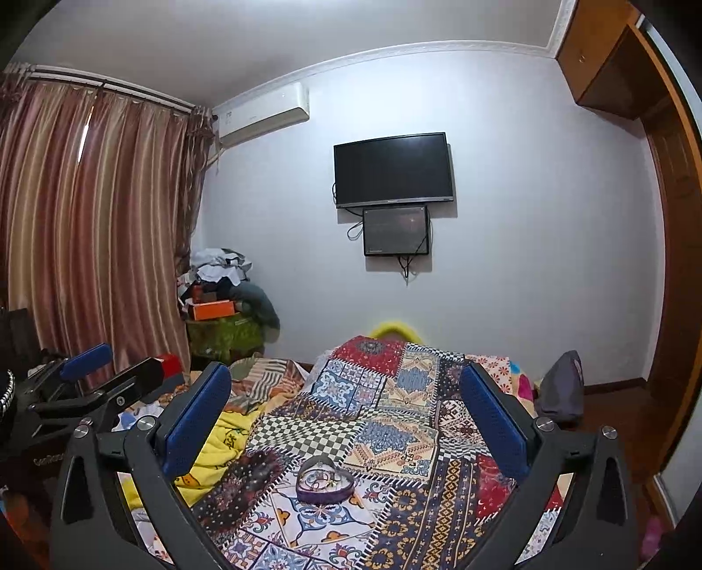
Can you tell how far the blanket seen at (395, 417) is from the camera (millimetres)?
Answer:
647 mm
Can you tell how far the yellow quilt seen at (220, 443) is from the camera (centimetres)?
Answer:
57 cm
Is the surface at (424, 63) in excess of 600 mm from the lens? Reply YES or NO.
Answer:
YES
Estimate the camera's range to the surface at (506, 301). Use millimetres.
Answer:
1404 mm
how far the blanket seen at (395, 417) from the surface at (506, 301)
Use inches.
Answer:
46 in
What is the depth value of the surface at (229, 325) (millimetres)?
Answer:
1691 mm
